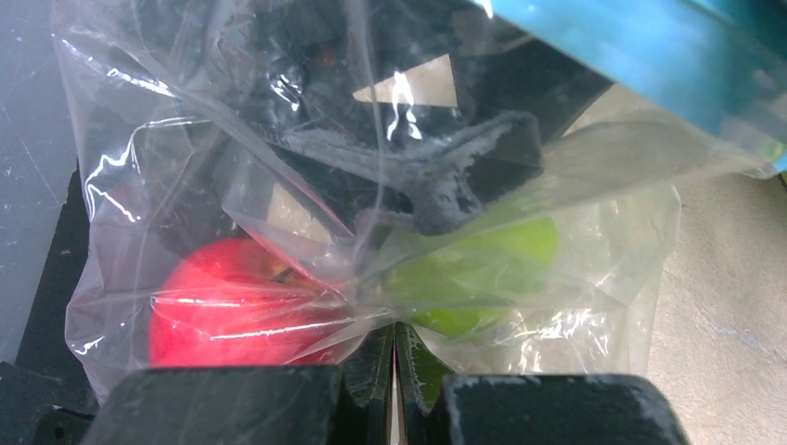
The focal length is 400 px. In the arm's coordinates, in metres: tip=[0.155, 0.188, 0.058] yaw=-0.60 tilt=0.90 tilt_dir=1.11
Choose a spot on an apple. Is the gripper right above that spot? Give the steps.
Apple: pixel (479, 273)
Spot straight below the gripper: (413, 317)
Offset right in the picture ≈ 0.032 m
Offset up in the picture ≈ 0.019 m
Picture right, in the arm's axes = (cos(yaw), sin(yaw)) = (cos(-0.60), sin(-0.60)) = (0.825, -0.565)
Picture up, in the arm's axes = (-sin(yaw), cos(yaw)) = (0.565, 0.825)
Move = offset right × picture right + offset up × picture up = 0.032 × (0.825, -0.565) + 0.019 × (0.565, 0.825) = (0.037, -0.002) m
Goal = tip + move = (0.155, 0.188) + (0.037, -0.002) = (0.192, 0.186) m
Length of the move = √(0.037² + (-0.002)²) = 0.037 m
Lined up (within 0.02 m)? 0.037 ≥ 0.02, so no
